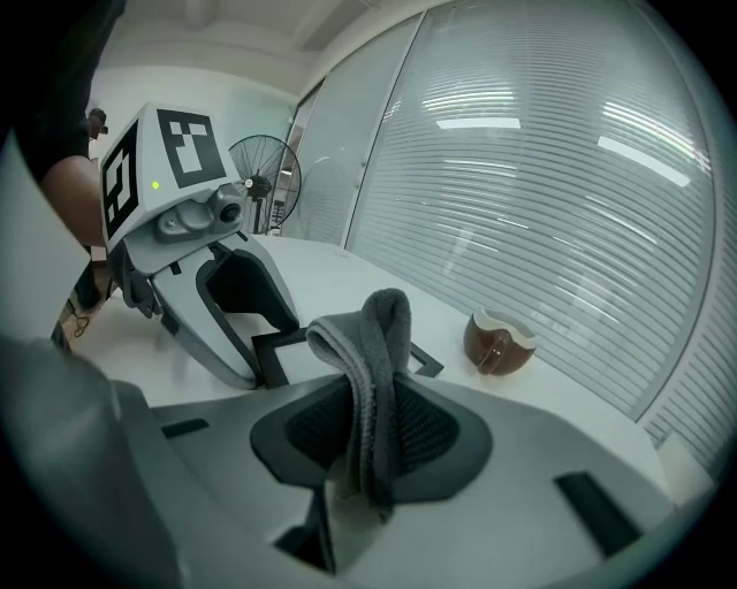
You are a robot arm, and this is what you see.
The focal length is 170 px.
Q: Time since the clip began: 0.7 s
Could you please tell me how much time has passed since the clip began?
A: 0.7 s have passed since the clip began.
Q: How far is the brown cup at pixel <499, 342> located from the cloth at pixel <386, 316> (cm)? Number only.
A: 15
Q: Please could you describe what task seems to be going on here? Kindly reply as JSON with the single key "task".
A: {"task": "handling a grey cloth with a gripper above a white table"}
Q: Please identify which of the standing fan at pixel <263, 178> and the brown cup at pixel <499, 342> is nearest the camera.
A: brown cup
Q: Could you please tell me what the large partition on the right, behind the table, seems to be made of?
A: Glass with slatted blinds
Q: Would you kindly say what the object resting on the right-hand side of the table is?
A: A brown and white cup
